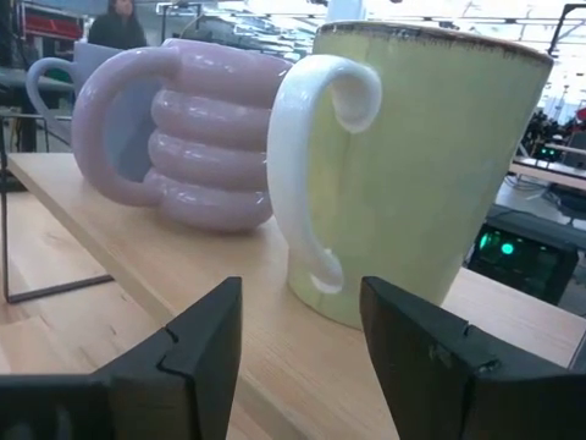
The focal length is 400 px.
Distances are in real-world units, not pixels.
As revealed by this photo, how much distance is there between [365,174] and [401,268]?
0.042 meters

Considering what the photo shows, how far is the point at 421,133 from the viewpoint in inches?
5.44

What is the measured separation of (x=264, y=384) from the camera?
0.134 m

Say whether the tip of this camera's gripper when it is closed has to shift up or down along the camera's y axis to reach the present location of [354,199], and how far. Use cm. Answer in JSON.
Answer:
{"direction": "up", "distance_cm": 2.7}

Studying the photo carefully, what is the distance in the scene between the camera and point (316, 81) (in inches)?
4.65

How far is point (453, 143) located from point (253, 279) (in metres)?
0.112

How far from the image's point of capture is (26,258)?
44.5 cm

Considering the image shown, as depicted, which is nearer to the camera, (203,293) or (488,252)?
(203,293)

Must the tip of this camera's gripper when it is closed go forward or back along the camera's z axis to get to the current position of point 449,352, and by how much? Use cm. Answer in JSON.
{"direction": "back", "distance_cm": 4.4}

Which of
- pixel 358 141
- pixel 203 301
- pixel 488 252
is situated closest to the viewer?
pixel 203 301

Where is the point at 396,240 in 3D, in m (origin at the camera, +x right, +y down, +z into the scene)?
(0.039, 0.008, 0.156)

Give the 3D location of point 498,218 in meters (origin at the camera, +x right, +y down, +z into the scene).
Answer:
(1.183, -0.011, 2.378)

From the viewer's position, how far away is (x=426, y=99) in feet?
0.440

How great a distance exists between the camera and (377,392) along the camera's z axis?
0.141m

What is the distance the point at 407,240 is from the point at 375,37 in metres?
0.074

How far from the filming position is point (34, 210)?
1.885ft

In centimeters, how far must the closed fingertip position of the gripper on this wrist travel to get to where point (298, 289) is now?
8.0

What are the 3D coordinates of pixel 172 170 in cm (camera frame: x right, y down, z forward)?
(-7.0, -2.9, 22.7)

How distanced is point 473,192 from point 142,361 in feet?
0.431

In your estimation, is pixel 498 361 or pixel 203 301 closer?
pixel 498 361

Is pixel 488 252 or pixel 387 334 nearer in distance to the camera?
pixel 387 334

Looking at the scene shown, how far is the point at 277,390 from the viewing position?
0.132m

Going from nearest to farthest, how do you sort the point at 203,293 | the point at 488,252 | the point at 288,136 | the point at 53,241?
1. the point at 288,136
2. the point at 203,293
3. the point at 53,241
4. the point at 488,252

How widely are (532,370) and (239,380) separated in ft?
0.321

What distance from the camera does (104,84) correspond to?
181mm

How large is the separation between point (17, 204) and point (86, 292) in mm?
293

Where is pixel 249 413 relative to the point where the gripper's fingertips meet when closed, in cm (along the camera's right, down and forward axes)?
(-1.7, 4.6, 2.2)
